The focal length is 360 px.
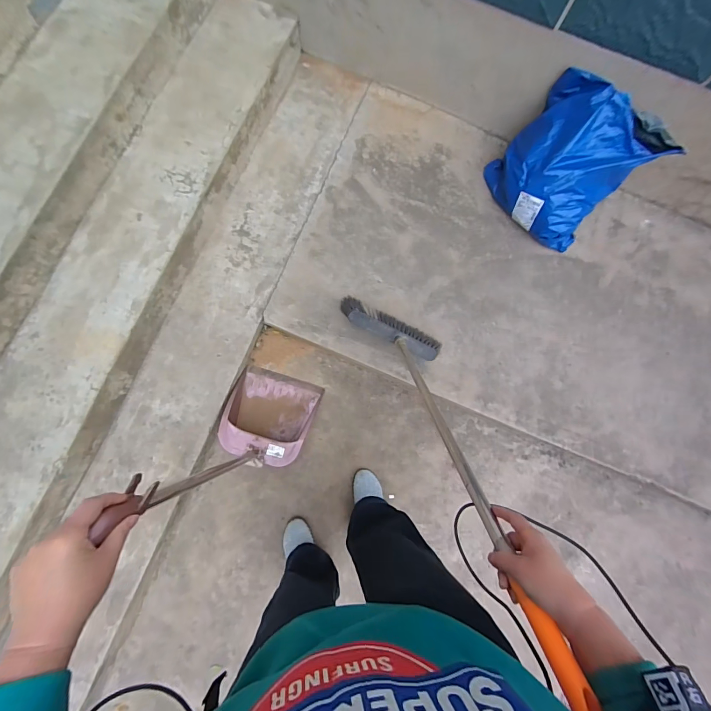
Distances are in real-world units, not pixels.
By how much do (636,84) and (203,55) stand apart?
125.2cm

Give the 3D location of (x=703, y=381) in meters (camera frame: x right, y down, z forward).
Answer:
(1.152, 0.087, 1.193)

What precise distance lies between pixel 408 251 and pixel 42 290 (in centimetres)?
104.5

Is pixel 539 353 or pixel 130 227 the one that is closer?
pixel 130 227

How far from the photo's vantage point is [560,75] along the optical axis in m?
0.992

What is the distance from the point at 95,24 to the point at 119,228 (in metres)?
0.539

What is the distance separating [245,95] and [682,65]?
3.807ft

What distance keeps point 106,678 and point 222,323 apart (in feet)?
3.378

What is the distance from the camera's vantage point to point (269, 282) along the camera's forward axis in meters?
1.141

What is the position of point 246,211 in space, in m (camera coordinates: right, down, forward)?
(-0.354, -0.466, 1.167)

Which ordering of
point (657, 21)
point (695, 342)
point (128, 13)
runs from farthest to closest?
1. point (695, 342)
2. point (128, 13)
3. point (657, 21)

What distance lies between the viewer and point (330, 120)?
1.239 meters

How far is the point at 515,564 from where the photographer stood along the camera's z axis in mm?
403

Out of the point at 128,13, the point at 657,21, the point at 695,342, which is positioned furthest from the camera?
the point at 695,342

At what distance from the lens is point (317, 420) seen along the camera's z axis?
1168 millimetres

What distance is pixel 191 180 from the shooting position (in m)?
1.045

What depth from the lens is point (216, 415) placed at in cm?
107.5

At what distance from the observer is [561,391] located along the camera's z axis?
116.7 cm

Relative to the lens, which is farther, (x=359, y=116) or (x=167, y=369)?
(x=359, y=116)

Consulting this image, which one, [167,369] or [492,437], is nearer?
[167,369]

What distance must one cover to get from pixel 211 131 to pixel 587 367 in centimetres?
138.5

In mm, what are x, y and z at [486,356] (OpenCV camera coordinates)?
(429, 4, 1182)

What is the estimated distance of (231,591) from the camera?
1085mm
